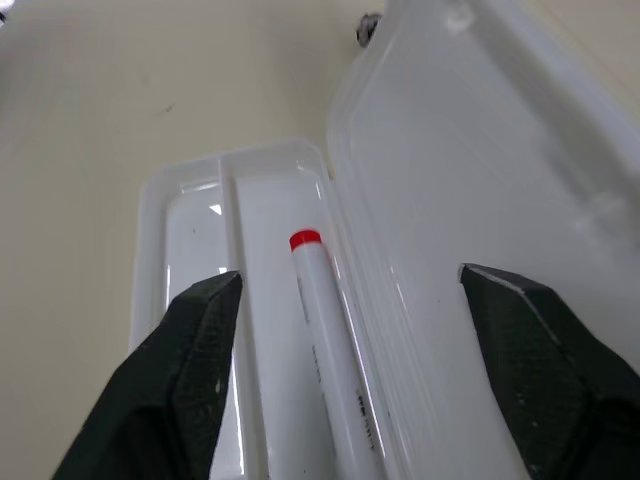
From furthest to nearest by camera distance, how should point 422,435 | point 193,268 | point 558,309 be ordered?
point 193,268
point 422,435
point 558,309

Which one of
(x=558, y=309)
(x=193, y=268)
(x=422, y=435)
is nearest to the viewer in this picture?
(x=558, y=309)

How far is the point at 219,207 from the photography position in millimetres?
190

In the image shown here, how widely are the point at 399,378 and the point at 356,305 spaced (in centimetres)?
3.0

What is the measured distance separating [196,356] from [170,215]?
0.14m

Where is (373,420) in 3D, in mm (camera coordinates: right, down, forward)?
(19, 60, 130)

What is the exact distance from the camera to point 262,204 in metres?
0.19

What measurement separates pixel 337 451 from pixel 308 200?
10.6 cm

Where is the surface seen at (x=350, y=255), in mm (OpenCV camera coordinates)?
(15, 6, 165)

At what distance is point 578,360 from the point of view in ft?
0.20

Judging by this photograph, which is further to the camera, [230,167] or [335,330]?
[230,167]

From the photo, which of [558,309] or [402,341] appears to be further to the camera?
[402,341]

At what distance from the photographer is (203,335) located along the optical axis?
0.232ft

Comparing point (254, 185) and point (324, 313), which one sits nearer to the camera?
point (324, 313)

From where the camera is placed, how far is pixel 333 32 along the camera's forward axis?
262 millimetres

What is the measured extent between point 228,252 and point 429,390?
0.10 metres

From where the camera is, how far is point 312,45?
0.26m

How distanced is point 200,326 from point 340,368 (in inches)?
3.19

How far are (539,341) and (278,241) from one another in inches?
4.89

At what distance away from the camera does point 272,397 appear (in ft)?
0.47

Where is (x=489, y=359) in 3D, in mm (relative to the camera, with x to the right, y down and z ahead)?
(37, 26, 84)

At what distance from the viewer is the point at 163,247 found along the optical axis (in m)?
0.18

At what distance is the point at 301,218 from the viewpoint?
0.597ft
